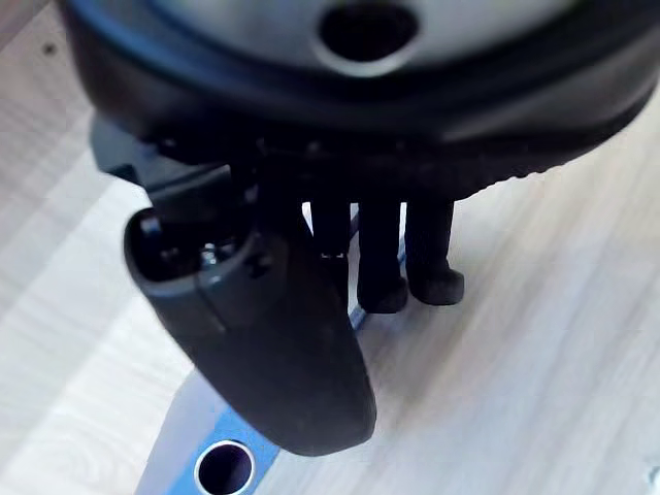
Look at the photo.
What's the camera's distance to the point at (276, 433)? In mm, please.
=> 69 mm
Compute the depth of the point at (555, 47) in camera coordinates. In mm, please.
=> 42 mm
How much distance separates the camera from the point at (272, 420)? In mm, please.
=> 67 mm
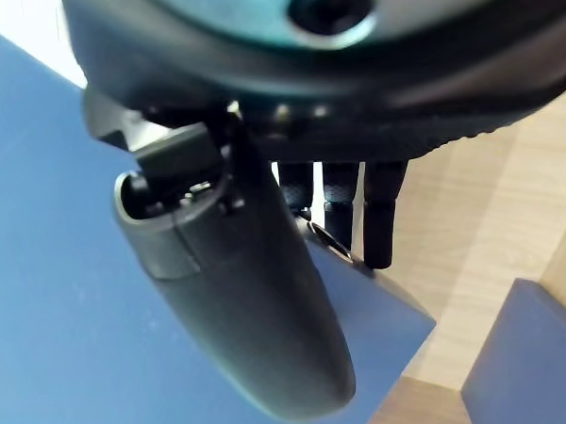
What's the camera's distance to the blue cover near (65, 297)? In mm, please.
=> 75 mm
Compute the depth of the point at (175, 383) in camera coordinates. In mm, please.
=> 115 mm
How much distance separates the camera from the point at (316, 33)? In mm, please.
=> 43 mm
